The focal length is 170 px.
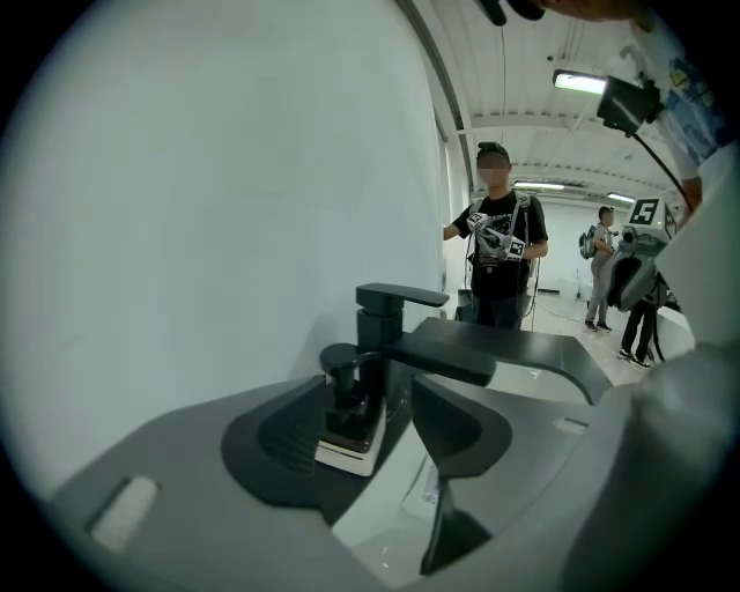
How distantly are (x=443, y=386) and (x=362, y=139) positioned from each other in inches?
12.87

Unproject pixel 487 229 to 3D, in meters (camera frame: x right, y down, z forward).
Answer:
(0.538, -0.301, 0.691)

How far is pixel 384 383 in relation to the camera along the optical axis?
18.8 cm

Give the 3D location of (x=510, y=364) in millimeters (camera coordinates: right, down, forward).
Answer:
(300, 152, 300)

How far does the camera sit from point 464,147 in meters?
2.008

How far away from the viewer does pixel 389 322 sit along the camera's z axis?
0.591ft

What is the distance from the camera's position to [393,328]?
7.33 inches

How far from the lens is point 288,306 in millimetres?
157

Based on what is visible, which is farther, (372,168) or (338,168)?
(372,168)

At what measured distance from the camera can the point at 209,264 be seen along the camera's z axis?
9.4 centimetres

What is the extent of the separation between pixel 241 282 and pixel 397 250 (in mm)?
300

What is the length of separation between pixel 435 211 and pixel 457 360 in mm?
629

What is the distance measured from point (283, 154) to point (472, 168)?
3.895 metres

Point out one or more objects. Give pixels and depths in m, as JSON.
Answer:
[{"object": "bottle", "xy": [349, 406], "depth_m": 0.135}, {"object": "faucet", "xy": [394, 318], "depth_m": 0.184}]

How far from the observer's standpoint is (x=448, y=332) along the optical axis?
1.519 feet

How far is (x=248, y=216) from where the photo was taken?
112 mm

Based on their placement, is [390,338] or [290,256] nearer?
[290,256]

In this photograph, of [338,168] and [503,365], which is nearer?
[338,168]
